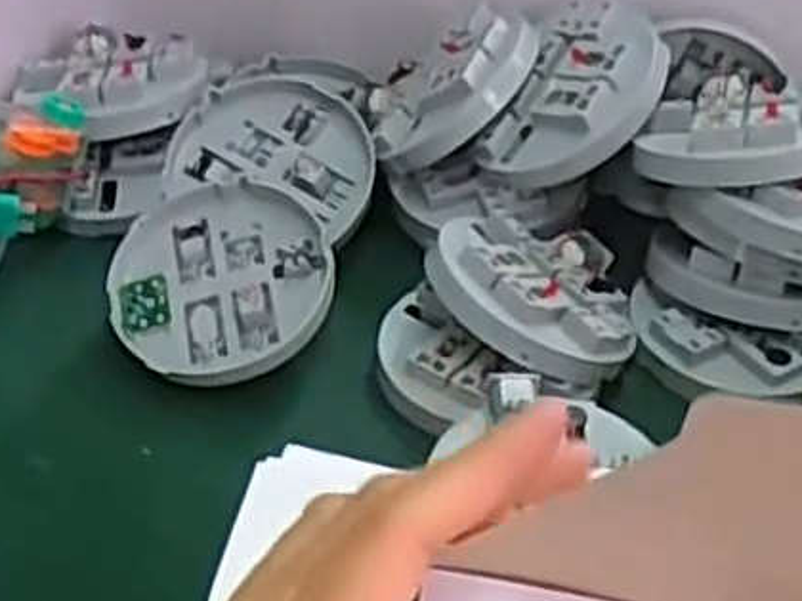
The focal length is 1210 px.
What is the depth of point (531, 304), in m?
0.55
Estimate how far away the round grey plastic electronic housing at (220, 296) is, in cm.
57.3
